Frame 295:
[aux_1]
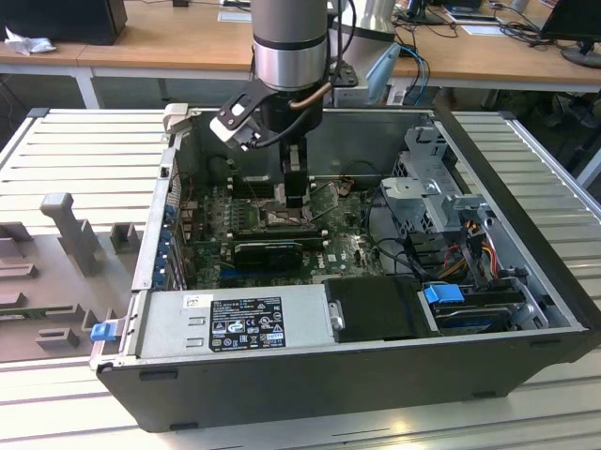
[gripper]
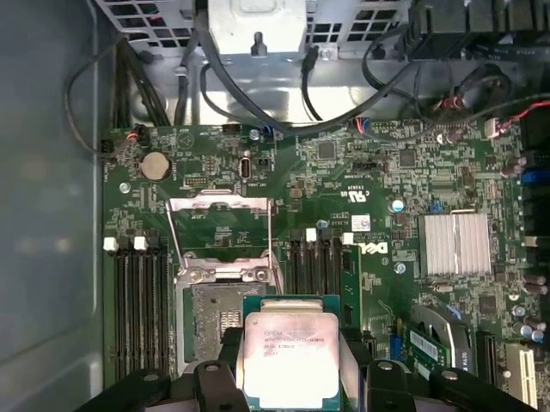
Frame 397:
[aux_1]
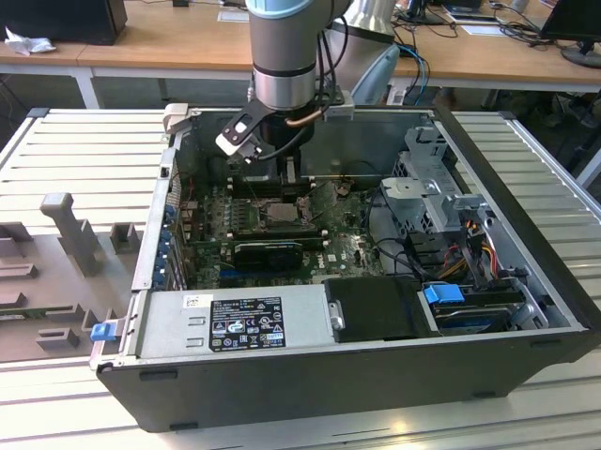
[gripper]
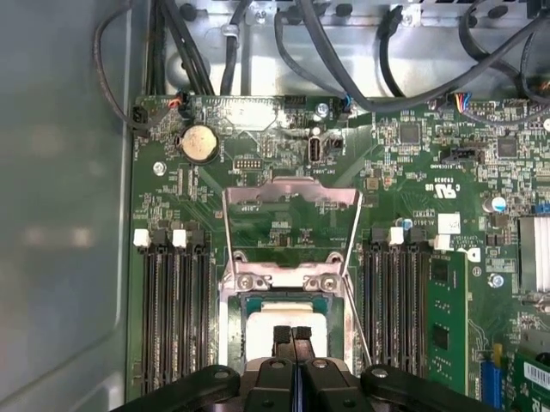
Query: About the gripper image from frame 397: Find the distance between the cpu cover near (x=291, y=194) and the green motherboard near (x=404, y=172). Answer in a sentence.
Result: My estimate is 0.067 meters.
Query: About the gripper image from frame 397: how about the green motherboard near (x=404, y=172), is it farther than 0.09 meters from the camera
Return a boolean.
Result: true
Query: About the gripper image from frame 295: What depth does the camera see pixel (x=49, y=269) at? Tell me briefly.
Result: Approximately 0.189 meters.
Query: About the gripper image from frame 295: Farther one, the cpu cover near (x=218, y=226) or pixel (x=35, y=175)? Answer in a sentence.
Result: I'd go with the cpu cover near (x=218, y=226).
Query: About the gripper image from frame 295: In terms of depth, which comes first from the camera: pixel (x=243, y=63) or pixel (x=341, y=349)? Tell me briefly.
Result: Should be pixel (x=341, y=349).
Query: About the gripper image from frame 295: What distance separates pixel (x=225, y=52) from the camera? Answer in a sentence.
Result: It's 0.167 meters away.
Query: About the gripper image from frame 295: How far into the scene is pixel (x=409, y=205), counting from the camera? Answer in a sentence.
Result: Pixel (x=409, y=205) sits about 0.243 meters away.
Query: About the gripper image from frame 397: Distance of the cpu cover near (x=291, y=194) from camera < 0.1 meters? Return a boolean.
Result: false
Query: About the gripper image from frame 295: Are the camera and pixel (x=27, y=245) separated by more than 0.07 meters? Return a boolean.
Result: true
